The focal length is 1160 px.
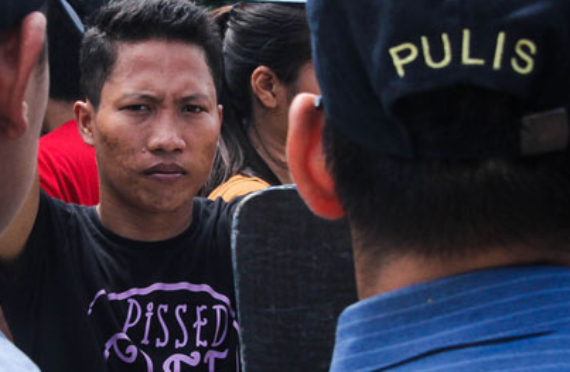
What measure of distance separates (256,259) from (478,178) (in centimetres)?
29

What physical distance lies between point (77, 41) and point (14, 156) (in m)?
2.58

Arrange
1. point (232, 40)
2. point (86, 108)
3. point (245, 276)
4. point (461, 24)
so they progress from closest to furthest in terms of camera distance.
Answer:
1. point (461, 24)
2. point (245, 276)
3. point (86, 108)
4. point (232, 40)

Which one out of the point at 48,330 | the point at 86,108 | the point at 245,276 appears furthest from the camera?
the point at 86,108

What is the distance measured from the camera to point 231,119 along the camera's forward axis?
307 centimetres

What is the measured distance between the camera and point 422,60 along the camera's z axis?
923 millimetres

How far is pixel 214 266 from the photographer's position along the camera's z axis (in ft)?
7.50

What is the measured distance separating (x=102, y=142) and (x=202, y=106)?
0.24 m

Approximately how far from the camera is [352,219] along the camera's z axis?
1.05 metres

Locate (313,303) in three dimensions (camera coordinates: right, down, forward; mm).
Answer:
(28, 117, 1170)

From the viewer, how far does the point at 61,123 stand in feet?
11.7

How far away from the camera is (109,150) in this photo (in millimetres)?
2427

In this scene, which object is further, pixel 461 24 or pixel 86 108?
pixel 86 108

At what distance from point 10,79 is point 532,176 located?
0.51m

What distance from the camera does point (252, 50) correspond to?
10.2ft

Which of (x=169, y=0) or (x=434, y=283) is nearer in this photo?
(x=434, y=283)

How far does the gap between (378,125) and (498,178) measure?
106 millimetres

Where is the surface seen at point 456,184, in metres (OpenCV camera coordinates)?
(0.14, 0.00, 0.96)

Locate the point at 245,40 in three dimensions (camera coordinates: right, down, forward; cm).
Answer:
(-11, -39, 313)

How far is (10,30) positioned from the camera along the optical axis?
1117 millimetres

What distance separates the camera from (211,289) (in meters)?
2.23

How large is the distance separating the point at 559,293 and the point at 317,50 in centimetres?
29

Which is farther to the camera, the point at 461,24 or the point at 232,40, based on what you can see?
the point at 232,40
